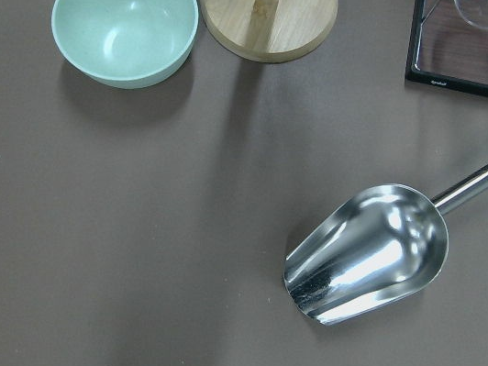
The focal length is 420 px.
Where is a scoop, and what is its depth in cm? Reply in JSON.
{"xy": [380, 249], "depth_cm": 38.0}
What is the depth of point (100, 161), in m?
0.415
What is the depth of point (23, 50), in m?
0.441
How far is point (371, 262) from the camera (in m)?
0.378
